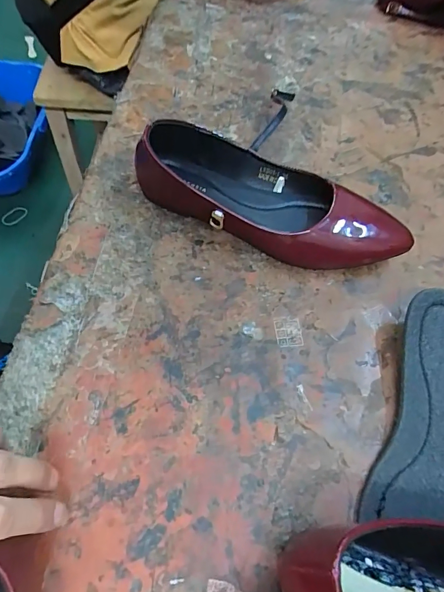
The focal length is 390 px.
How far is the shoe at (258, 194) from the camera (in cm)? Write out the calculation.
Opposite edges: (142, 134), (403, 253)
Real span across the view ≈ 24.5 cm
Apparent span = √((403 - 142)² + (253 - 134)²) = 287 px
Distance from the camera = focal length × real span / apparent span = 390 × 24.5 / 287 = 33.3 cm
